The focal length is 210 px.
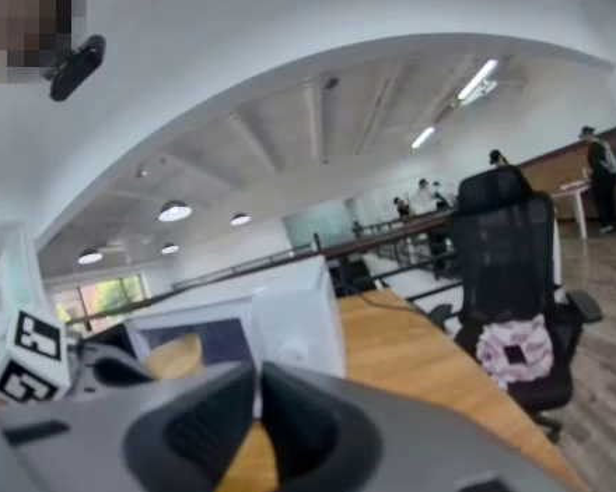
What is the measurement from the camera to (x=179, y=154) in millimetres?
3435

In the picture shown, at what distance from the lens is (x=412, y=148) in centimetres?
532.0

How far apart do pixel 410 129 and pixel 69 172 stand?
6.878 m

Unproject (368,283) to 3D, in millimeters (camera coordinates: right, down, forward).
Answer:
(354, 209, 1218)

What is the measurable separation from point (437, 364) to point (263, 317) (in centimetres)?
38.0

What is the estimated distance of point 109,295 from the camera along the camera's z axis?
3.961 m

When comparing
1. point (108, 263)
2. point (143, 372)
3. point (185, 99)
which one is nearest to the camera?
point (143, 372)

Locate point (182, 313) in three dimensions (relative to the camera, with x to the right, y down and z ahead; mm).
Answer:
(-214, 119, 310)

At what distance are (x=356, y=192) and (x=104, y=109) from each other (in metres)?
5.201

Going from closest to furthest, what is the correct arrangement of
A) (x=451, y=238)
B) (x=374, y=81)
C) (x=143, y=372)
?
(x=143, y=372)
(x=451, y=238)
(x=374, y=81)

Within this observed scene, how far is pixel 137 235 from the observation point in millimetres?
4386

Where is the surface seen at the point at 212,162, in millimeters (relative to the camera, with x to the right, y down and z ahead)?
(-2160, -2001, 4418)

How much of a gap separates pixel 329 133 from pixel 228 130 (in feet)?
7.798

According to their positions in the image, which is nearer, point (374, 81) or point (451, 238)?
point (451, 238)

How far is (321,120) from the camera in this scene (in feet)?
13.674

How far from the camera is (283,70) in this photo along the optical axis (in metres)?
1.137

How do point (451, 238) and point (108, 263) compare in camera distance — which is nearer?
point (451, 238)

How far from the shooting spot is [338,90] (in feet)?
11.178

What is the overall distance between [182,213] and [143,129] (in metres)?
2.167

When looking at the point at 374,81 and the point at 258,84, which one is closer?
the point at 258,84

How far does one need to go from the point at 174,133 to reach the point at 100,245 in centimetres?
494.5

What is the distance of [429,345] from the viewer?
0.452 metres

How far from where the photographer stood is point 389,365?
42.4 centimetres
